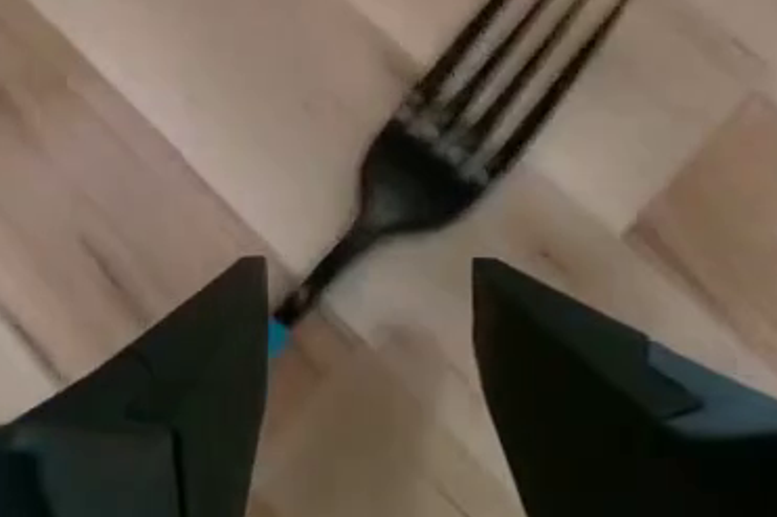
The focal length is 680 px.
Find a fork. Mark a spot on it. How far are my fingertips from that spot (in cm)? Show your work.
Where the fingertips would meet: at (378, 284), depth: about 10.9 cm
Fork: at (457, 135), depth: about 12.4 cm
Forward = object depth - fingertip depth = 12.4 - 10.9 = 1.5 cm
Right of the fingertips: about 1.6 cm
Down from the fingertips: about -2.4 cm
Total distance = sqrt(forward^2 + right^2 + down^2) = sqrt(1.5^2 + 1.6^2 + (-2.4)^2) = 3.3 cm
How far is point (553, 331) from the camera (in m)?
0.078
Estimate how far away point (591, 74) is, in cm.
12.5
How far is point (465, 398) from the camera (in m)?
0.113
